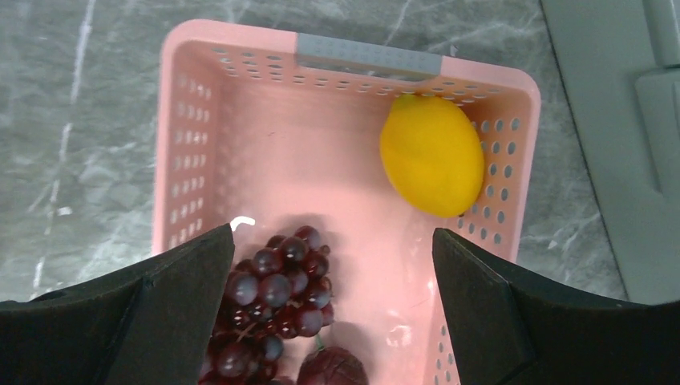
The camera sees the basket at a depth of 21 cm.
Edge to edge, the yellow fruit spans 7 cm.
The estimated distance from the grapes @ (276,297) to the basket @ (192,160) is 10 cm.
